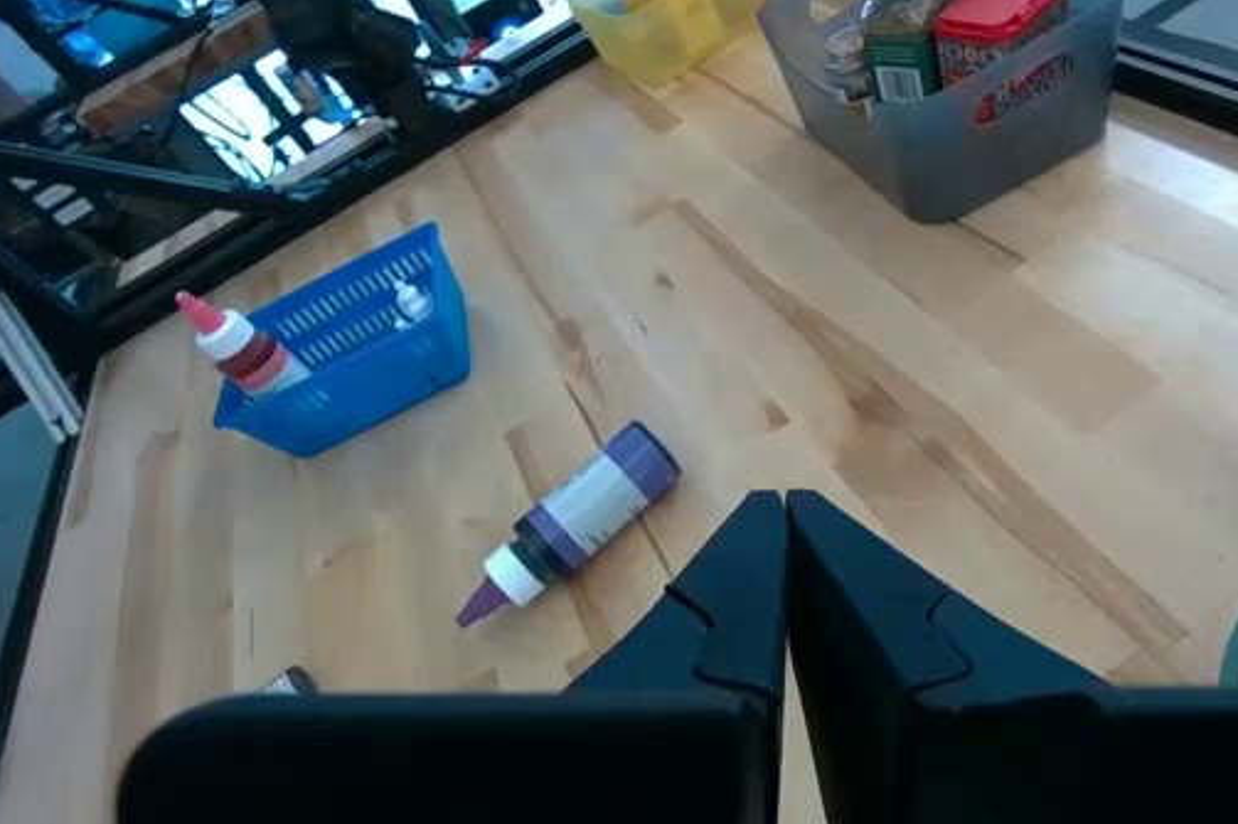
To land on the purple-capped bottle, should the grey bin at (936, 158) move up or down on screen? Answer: Down
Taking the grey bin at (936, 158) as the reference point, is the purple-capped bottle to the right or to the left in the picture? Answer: Left
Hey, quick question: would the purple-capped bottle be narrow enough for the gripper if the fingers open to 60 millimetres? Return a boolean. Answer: True
